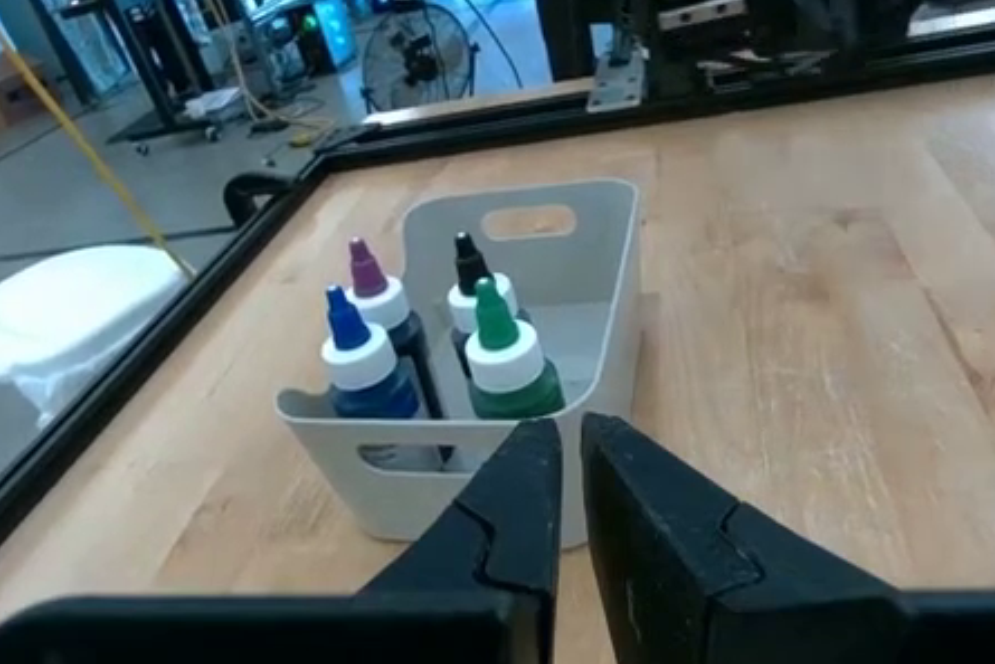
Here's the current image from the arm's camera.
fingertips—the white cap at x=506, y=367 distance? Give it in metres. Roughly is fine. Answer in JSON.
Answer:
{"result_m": 0.15}
